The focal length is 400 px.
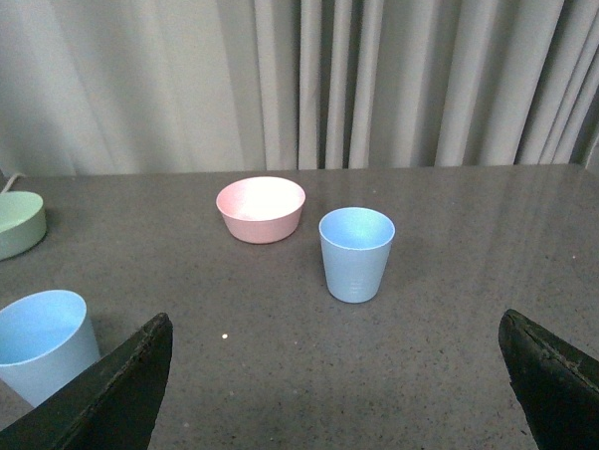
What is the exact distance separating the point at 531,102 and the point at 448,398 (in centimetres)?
54.5

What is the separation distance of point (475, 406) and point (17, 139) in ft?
2.644

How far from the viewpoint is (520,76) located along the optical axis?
61.4 cm

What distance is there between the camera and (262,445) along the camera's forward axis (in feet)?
0.981

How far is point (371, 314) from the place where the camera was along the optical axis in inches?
16.25

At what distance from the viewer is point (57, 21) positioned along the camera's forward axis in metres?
0.585

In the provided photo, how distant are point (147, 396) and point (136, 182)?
0.669 m

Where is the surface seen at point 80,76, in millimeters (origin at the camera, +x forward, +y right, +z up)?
(630, -348, 236)

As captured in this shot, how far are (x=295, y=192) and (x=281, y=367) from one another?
0.889 ft

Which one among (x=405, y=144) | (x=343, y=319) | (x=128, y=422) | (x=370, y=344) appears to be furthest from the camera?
(x=405, y=144)

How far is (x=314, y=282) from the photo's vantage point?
1.504ft

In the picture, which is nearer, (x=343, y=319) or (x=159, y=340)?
(x=159, y=340)

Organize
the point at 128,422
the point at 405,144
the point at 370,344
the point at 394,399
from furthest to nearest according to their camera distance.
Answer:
the point at 405,144 → the point at 370,344 → the point at 394,399 → the point at 128,422

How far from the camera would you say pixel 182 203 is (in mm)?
627

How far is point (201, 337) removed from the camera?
39.1 centimetres

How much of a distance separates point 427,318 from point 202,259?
277 mm

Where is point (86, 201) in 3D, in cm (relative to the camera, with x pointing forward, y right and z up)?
(64.0, -34.5, 3.8)

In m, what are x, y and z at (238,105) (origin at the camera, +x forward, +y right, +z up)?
(0.651, -0.100, 0.196)

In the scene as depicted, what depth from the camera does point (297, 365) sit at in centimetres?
36.0

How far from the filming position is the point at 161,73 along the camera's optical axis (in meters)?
0.628

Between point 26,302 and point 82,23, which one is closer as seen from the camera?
point 26,302

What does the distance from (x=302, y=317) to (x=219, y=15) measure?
446mm

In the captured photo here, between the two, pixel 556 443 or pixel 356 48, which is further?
pixel 356 48
